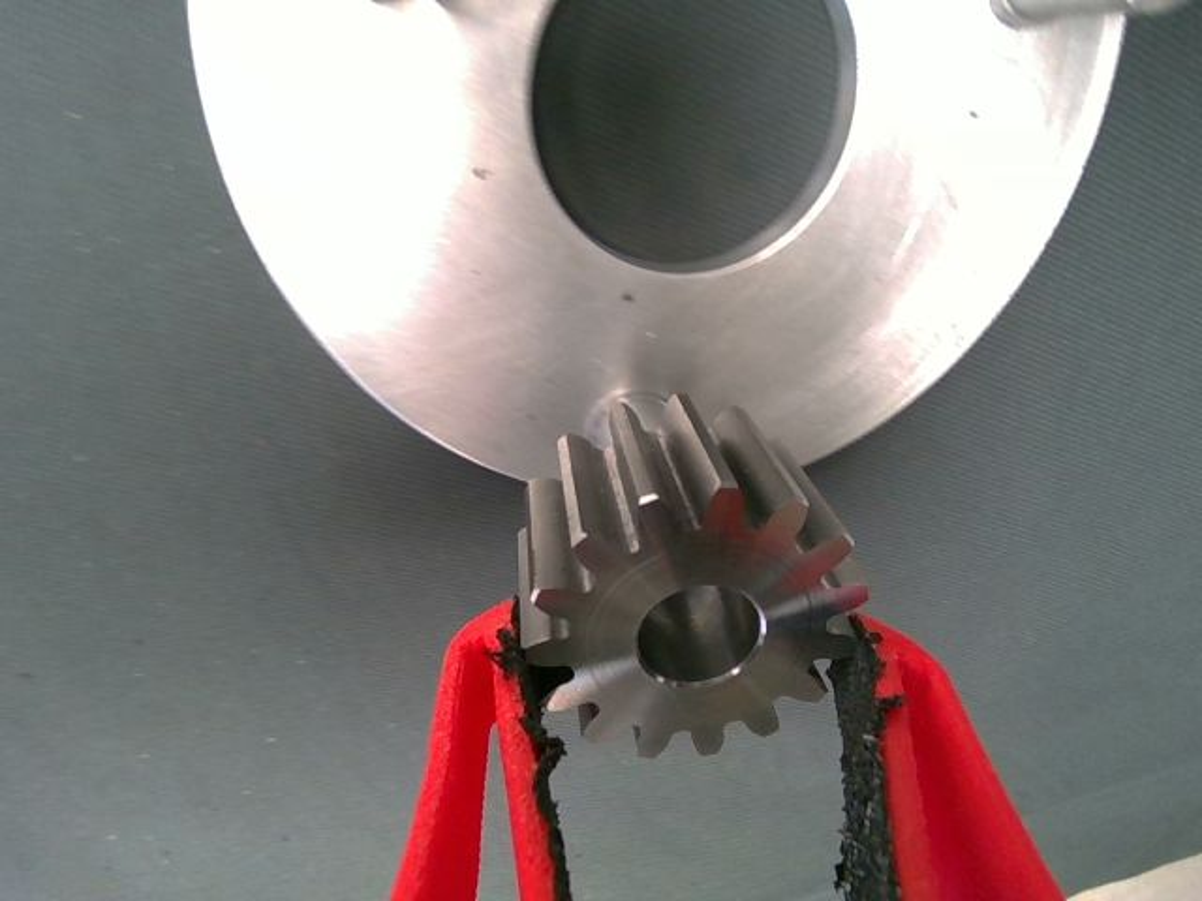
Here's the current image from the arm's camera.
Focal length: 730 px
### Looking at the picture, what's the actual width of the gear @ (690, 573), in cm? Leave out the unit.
3.9

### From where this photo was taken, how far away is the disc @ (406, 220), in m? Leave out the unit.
0.106

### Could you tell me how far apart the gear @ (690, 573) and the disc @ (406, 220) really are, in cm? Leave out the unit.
6.6

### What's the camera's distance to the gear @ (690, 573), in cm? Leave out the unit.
8.3

